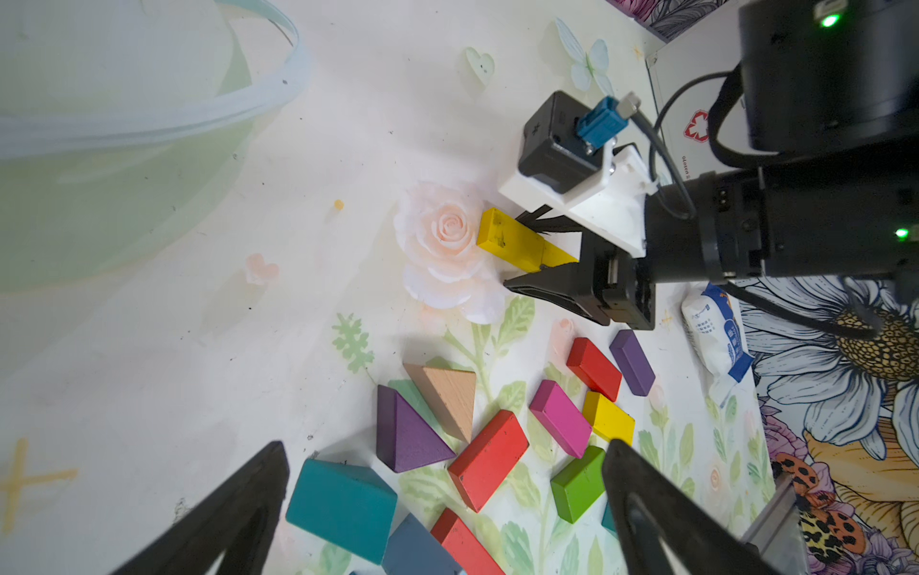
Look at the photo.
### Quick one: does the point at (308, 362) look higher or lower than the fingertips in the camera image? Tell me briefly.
In the camera image, the point at (308, 362) appears higher than the fingertips.

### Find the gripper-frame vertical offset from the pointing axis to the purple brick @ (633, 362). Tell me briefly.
Move 5.4 in down.

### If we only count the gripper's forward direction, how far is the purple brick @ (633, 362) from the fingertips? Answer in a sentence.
To be level with the purple brick @ (633, 362), the gripper must still advance 7.9 in.

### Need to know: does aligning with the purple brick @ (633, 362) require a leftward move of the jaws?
no

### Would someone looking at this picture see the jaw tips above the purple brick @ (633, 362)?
No.

